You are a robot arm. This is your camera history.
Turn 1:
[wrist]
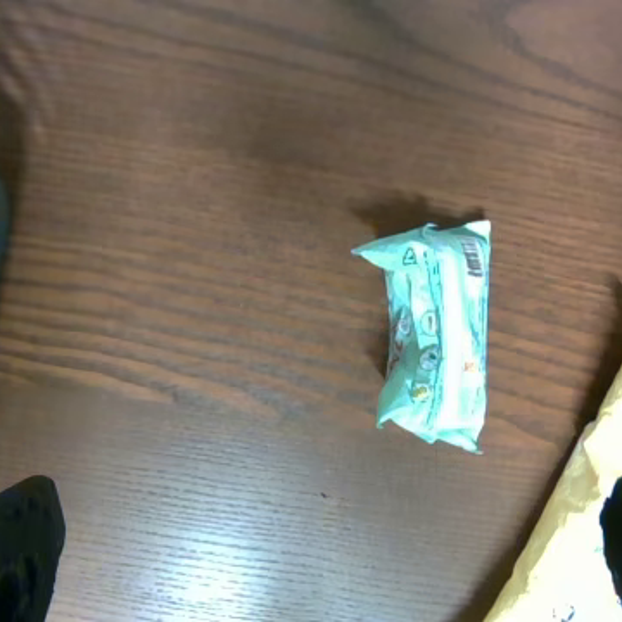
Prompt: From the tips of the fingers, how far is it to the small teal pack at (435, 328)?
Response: 19.5 cm

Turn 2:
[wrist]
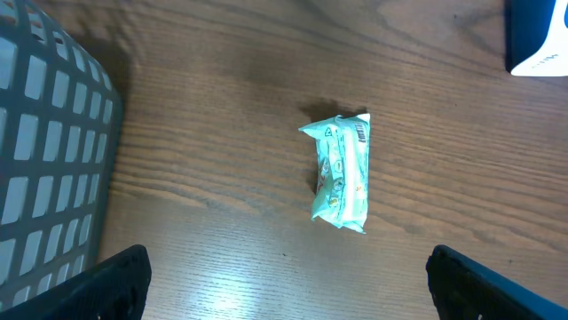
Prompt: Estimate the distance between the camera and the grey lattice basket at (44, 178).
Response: 18.4 cm

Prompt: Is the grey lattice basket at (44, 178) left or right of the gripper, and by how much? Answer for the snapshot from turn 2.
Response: left: 15.5 cm

